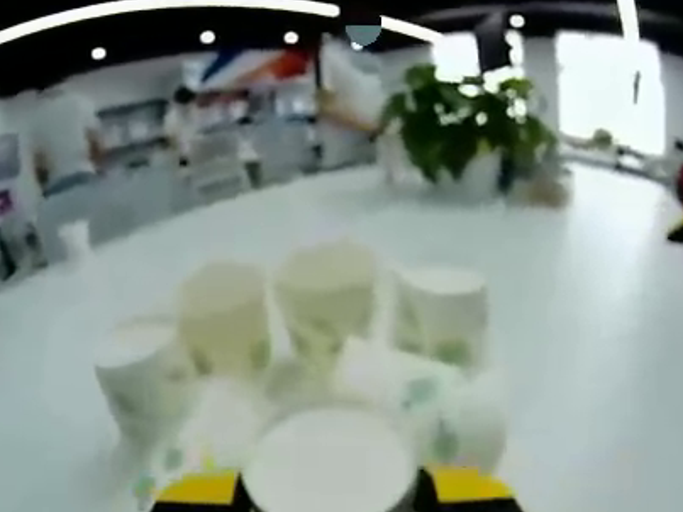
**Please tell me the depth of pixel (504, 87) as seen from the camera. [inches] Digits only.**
25.9

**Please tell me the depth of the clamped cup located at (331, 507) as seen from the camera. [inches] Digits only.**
3.1

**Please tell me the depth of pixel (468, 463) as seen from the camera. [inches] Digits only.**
5.7

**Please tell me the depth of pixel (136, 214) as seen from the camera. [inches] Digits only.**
34.4

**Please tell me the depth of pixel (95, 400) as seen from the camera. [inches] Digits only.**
9.3

